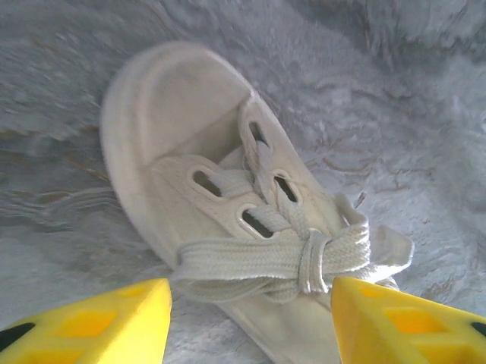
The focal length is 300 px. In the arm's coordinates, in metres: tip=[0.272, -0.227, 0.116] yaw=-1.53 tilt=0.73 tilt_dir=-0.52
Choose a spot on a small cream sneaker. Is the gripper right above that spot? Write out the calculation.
Small cream sneaker: pixel (213, 183)
Going straight down, the gripper lands at: (220, 280)
Offset right in the picture: about 0.005 m, after correcting for the viewing angle (in raw pixels, the point is left of the landing spot)
Offset up in the picture: about 0.043 m
Picture right, in the arm's axes = (cos(yaw), sin(yaw)) = (cos(-1.53), sin(-1.53)) = (0.041, -0.999)
Picture up, in the arm's axes = (-sin(yaw), cos(yaw)) = (0.999, 0.041)
Move = offset right * picture right + offset up * picture up = 0.005 * (0.041, -0.999) + 0.043 * (0.999, 0.041) = (0.043, -0.003) m
New position = tip + move = (0.272, -0.227) + (0.043, -0.003) = (0.315, -0.230) m
Distance to move = sqrt(0.043^2 + (-0.003)^2) = 0.043 m
Lined up (within 0.02 m)? 0.043 >= 0.02, so no
